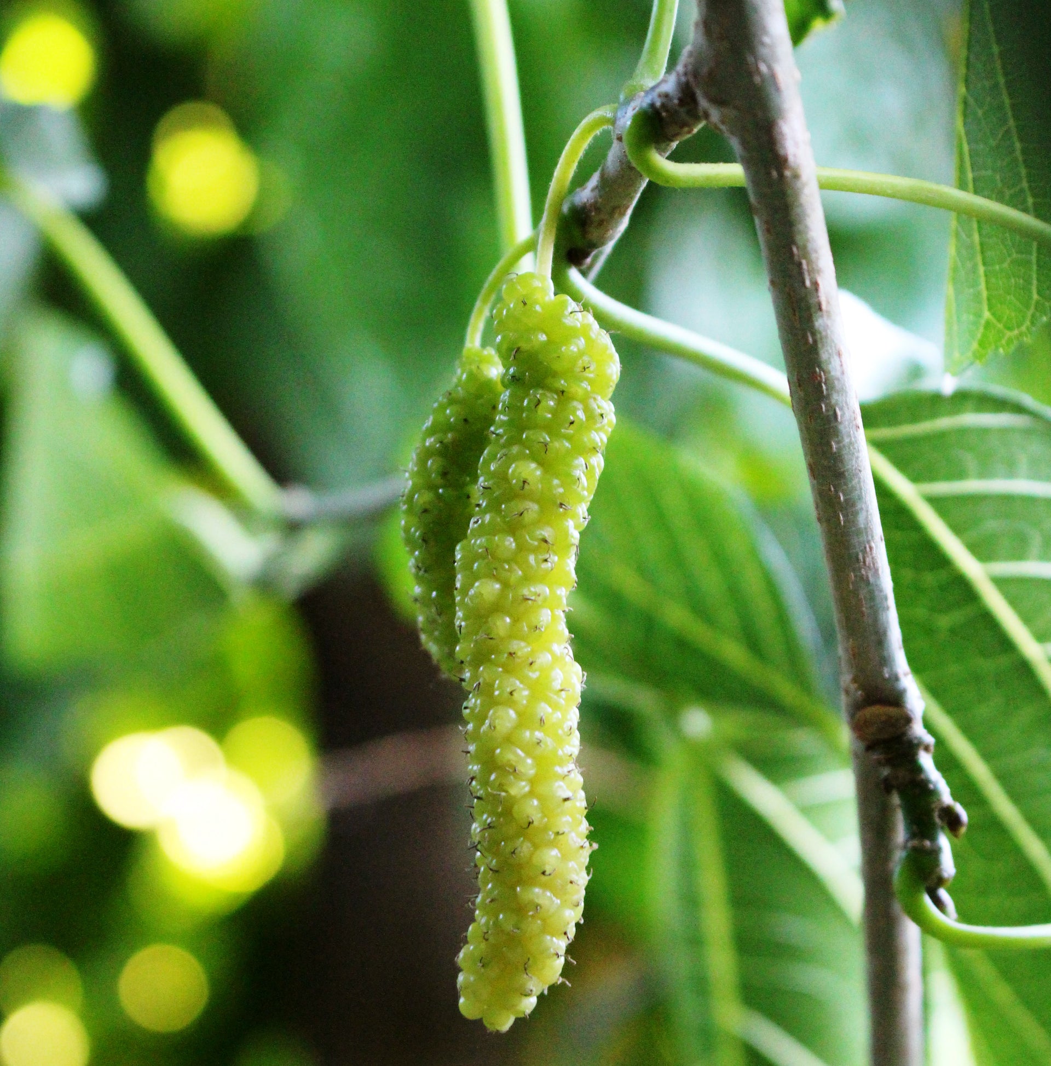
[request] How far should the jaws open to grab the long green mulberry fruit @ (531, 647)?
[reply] 1.1 centimeters.
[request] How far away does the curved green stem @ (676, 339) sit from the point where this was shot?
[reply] 18.9 centimeters.
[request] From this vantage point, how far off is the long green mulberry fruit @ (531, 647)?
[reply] 16.1 centimeters.
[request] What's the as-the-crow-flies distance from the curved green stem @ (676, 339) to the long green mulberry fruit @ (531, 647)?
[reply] 4.7 centimeters.
